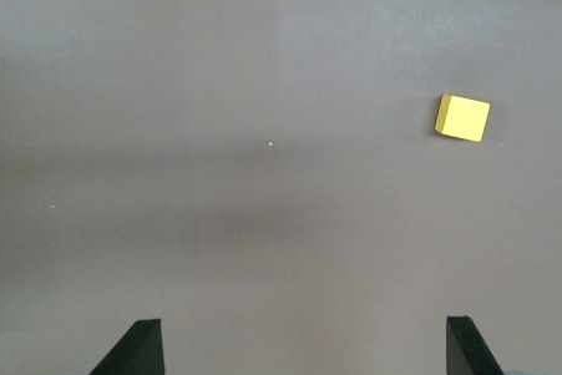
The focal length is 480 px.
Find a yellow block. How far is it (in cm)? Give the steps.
Pixel: (462, 117)
Edge pixels: (439, 112), (485, 123)
Size in the image = √((485 − 439)² + (123 − 112)²) = 47 px
Real size ≈ 5.8 cm
Depth = focal length × real size ÷ size in the image = 480 × 5.8 ÷ 47 = 59.2 cm
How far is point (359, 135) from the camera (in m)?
0.650
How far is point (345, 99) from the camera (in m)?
0.642
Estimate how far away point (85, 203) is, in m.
0.666
